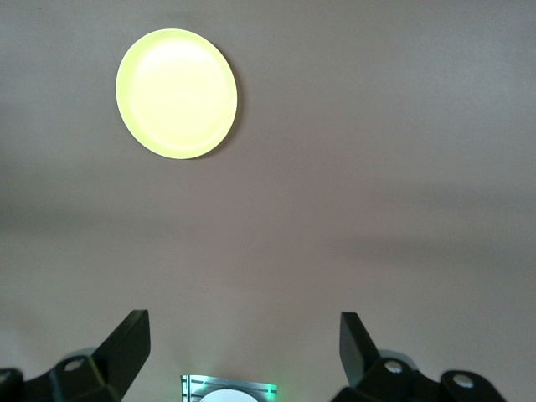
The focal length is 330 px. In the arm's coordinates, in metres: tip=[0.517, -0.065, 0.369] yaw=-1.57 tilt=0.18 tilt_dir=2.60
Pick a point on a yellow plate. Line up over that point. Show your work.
Yellow plate: at (176, 85)
Spot straight below the gripper: (282, 178)
Gap right in the picture ~ -0.160 m
Gap up in the picture ~ 0.143 m
Picture right, in the arm's axes = (cos(yaw), sin(yaw)) = (cos(-1.57), sin(-1.57)) = (0.001, -1.000)
Picture up, in the arm's axes = (-sin(yaw), cos(yaw)) = (1.000, 0.001)
Move = gap right * picture right + gap up * picture up = -0.160 * (0.001, -1.000) + 0.143 * (1.000, 0.001) = (0.143, 0.160) m
Goal = tip + move = (0.517, -0.065) + (0.143, 0.160) = (0.660, 0.095) m
Length of the move = sqrt(0.143**2 + 0.160**2) = 0.215 m
Lined up already (within 0.02 m)? 0.215 >= 0.02, so no
